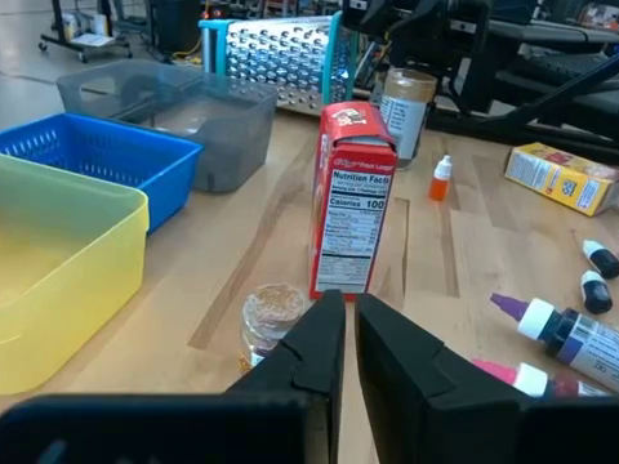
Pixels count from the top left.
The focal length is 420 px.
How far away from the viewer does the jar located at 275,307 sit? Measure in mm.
240
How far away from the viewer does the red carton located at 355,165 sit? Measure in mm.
257
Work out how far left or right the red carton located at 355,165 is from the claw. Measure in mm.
16 right
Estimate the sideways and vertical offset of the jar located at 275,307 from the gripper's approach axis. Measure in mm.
32 left and 65 down
